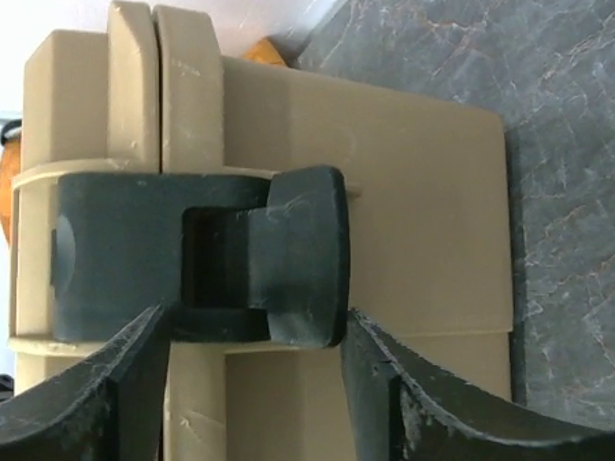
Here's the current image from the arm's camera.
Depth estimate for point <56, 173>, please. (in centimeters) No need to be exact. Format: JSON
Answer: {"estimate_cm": 17}
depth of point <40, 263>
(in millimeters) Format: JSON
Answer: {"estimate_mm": 169}
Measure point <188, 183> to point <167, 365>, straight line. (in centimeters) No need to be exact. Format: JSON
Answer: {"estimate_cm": 5}
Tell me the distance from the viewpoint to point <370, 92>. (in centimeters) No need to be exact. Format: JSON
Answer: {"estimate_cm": 23}
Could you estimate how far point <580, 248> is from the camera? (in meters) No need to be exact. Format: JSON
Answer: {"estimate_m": 0.23}
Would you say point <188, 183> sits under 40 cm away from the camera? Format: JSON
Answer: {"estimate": true}
